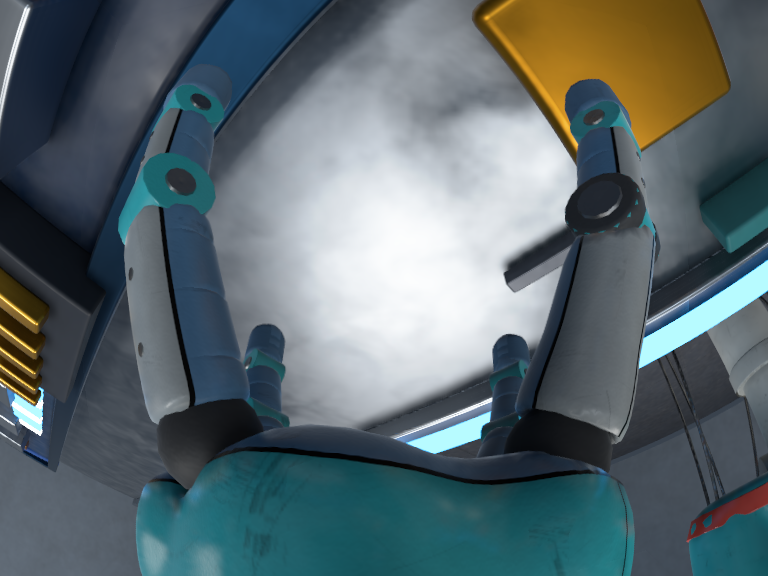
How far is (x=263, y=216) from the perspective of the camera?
0.242 meters

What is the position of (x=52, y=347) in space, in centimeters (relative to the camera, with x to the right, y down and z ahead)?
(-25.9, 4.7, 22.3)

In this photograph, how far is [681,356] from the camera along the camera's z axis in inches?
70.03

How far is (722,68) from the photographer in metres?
0.099

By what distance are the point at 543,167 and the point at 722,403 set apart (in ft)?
11.618

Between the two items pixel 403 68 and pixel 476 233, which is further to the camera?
pixel 476 233

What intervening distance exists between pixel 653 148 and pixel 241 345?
1.190ft

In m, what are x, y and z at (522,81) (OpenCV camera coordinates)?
(0.051, -0.076, 0.123)

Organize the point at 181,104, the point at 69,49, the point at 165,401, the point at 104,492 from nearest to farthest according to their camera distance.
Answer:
the point at 165,401, the point at 181,104, the point at 69,49, the point at 104,492

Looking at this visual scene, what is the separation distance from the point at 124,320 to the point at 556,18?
1.344 ft

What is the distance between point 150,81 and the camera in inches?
5.39

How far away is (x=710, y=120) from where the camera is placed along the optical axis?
16.9cm

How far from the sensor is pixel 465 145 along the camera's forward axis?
20.4 cm

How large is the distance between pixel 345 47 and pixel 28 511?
4095mm

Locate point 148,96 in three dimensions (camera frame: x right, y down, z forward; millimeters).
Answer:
(-109, -89, 142)

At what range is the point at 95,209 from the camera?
185mm

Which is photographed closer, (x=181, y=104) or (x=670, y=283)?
(x=181, y=104)

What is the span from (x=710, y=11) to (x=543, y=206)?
171 millimetres

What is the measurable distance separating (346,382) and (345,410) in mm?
59

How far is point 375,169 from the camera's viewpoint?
217mm

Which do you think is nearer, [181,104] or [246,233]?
[181,104]

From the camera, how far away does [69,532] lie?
214.0 centimetres

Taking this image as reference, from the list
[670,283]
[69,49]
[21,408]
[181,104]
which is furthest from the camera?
[21,408]
